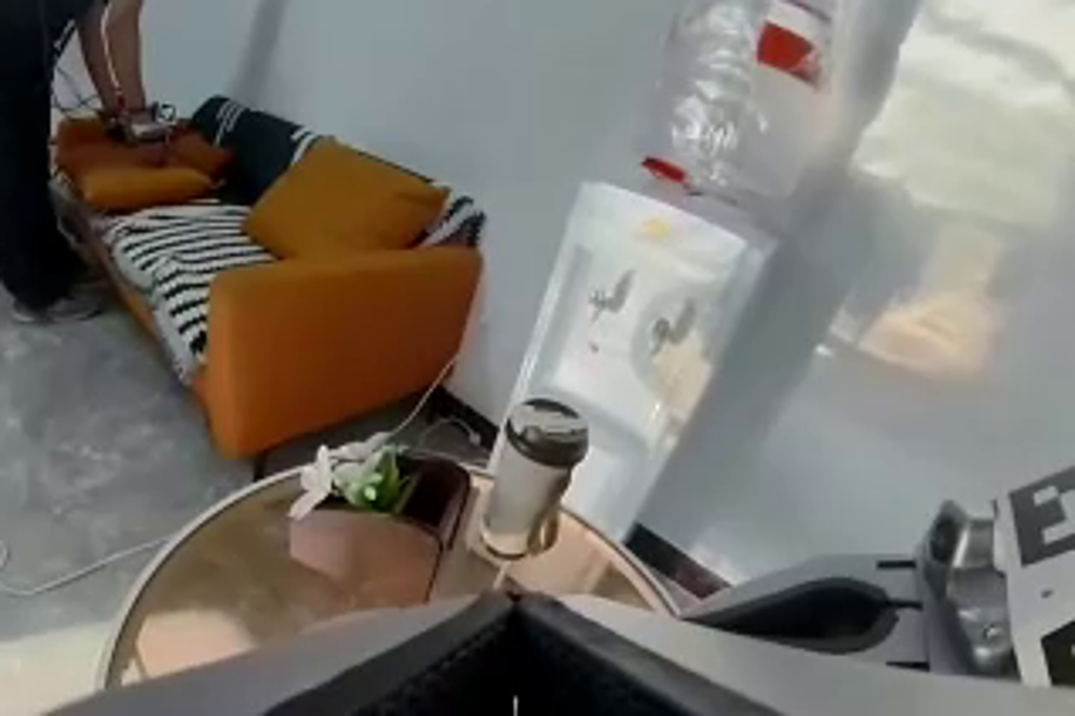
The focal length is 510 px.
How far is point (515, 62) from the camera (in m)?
1.12
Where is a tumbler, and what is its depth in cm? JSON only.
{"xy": [529, 474], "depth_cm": 50.7}
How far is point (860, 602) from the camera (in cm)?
17.4
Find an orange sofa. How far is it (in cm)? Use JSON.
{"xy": [322, 295], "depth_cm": 93.1}
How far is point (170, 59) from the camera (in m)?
2.15
